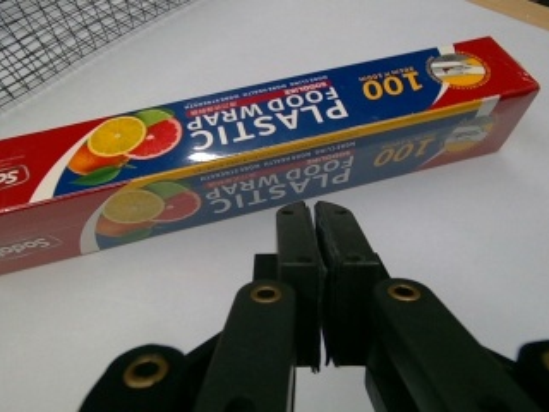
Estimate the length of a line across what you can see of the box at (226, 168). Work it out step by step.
Real size ≈ 7.2 cm
Edges: (211, 95), (237, 215)
Size in pixels = √((237 - 211)² + (215 - 95)²) = 123 px
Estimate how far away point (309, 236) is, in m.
0.088
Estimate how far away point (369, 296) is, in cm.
7.6
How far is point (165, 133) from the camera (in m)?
0.197
